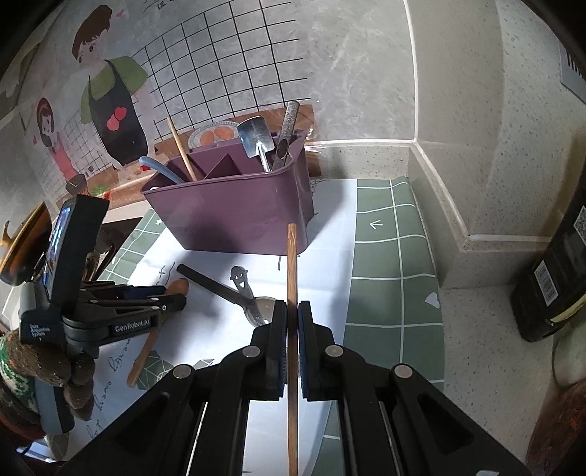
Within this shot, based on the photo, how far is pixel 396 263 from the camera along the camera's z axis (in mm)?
202

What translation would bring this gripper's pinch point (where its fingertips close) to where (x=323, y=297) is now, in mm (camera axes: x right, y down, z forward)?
(28, 8, 71)

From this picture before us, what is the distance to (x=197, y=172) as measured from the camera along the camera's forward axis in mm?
266

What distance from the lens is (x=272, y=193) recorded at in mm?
182

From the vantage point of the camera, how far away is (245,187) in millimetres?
181

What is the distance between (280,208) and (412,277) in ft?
0.45

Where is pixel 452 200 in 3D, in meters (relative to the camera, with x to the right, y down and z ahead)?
(0.154, -0.046, 0.173)

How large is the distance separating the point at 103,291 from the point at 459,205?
1.145 ft

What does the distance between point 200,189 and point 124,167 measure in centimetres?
39.5

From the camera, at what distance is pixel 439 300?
0.16m

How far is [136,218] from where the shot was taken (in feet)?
1.28

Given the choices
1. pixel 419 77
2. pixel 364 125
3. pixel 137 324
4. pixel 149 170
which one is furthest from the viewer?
pixel 149 170

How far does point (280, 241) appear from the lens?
229 millimetres

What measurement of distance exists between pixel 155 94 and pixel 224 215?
0.957 feet

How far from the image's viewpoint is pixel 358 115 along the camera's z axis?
0.26 metres

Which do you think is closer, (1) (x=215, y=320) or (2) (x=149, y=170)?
(1) (x=215, y=320)

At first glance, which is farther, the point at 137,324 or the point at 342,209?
the point at 342,209

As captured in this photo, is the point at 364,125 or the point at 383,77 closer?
the point at 383,77

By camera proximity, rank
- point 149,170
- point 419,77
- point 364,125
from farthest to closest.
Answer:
1. point 149,170
2. point 364,125
3. point 419,77

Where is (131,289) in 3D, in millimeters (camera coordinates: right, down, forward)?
(-169, 43, 192)

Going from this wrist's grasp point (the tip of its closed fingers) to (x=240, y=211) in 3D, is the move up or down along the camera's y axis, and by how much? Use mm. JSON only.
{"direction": "up", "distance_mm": 72}

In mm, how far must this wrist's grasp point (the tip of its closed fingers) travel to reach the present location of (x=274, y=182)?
100

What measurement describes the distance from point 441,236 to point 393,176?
0.510 ft

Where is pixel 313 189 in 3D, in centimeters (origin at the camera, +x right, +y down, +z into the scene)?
(3.1, -8.6, 31.6)

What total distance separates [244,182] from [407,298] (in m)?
0.17

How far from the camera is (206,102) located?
0.28m

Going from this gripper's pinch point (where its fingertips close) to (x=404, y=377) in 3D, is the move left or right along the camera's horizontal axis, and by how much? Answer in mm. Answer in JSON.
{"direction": "right", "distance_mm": 35}
